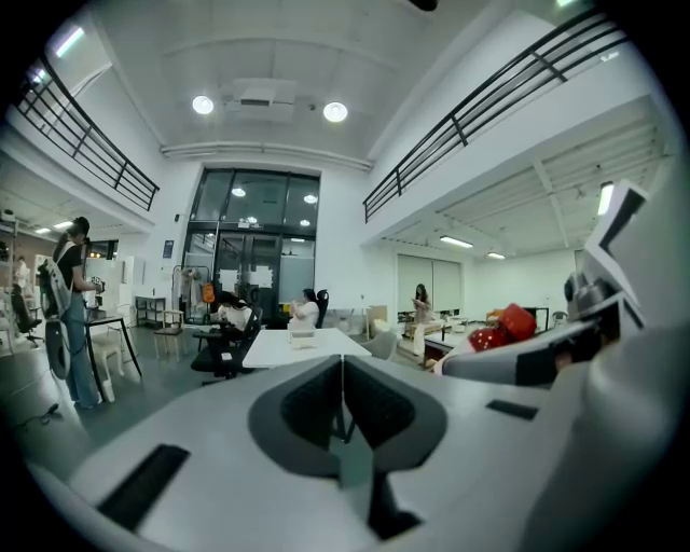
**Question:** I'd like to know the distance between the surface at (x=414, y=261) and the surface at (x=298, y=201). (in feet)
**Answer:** 13.1 ft

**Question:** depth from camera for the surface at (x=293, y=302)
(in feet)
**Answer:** 7.3 ft

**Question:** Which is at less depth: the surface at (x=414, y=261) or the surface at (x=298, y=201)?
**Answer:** The surface at (x=298, y=201)

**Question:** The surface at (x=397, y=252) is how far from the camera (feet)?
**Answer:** 15.4 ft

